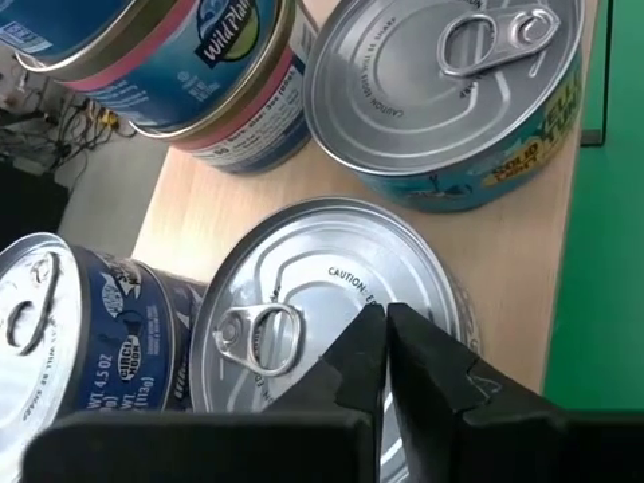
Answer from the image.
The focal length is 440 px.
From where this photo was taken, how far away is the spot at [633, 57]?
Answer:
0.264 m
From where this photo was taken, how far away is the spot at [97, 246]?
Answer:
2.064 m
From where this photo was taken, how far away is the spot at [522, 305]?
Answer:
0.121 m
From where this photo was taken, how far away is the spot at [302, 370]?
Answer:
0.120 m
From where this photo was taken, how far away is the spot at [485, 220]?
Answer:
0.133 m
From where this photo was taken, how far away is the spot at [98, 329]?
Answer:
0.125 m
